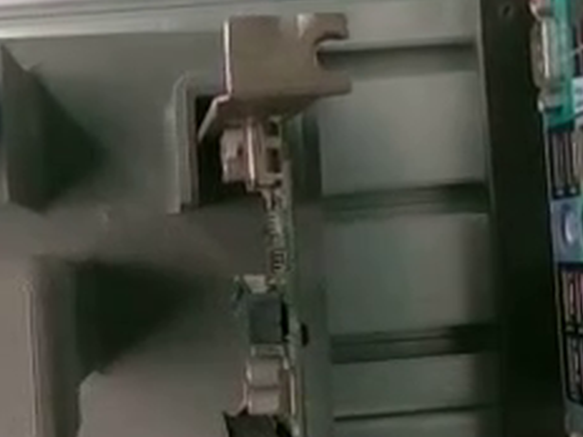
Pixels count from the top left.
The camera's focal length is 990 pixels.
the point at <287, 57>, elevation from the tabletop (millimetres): 124
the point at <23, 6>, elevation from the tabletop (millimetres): 0
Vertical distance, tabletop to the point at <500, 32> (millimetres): 19
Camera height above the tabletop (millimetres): 273
